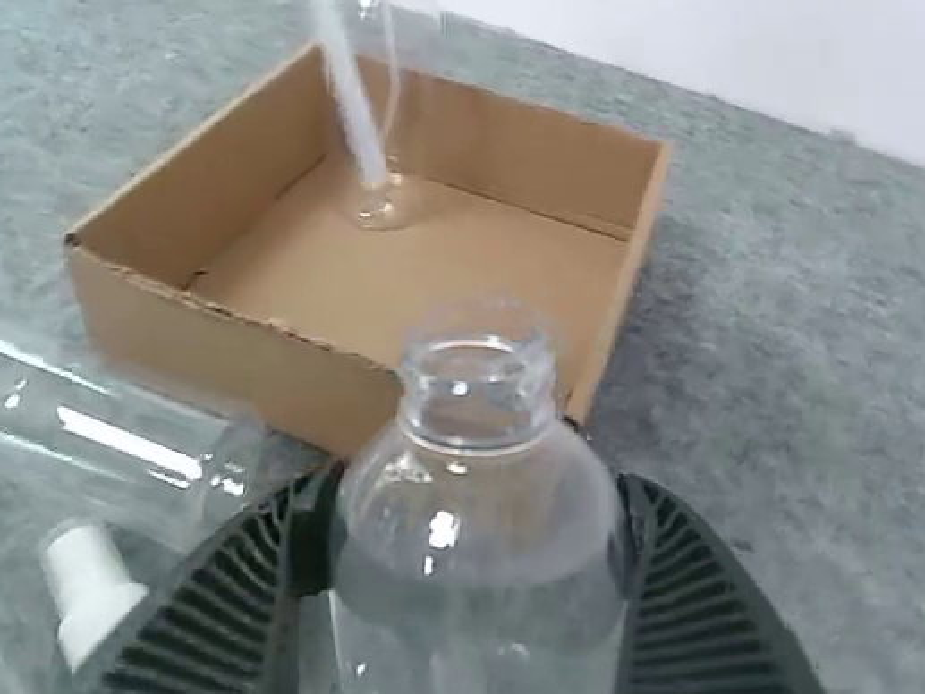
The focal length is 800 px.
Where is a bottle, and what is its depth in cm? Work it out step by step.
Location: (476, 550)
Edge pixels: (333, 530), (621, 530)
Apparent size = 621 - 333 = 288 px
Physical size ~ 4.1 cm
Distance from the camera = focal length * physical size / apparent size = 800 * 4.1 / 288 = 11.4 cm
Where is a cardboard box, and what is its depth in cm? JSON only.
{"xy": [222, 276], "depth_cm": 30.2}
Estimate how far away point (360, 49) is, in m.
0.290
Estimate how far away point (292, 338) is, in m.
0.217
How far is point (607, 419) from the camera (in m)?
0.272
